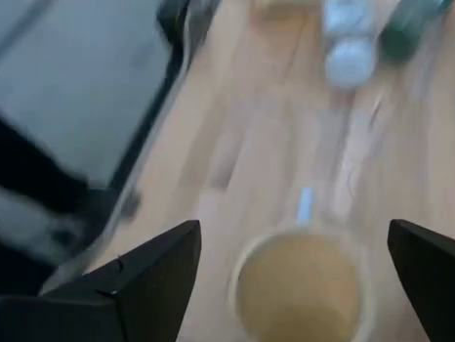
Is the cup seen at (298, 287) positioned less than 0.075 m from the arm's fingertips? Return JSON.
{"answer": true}
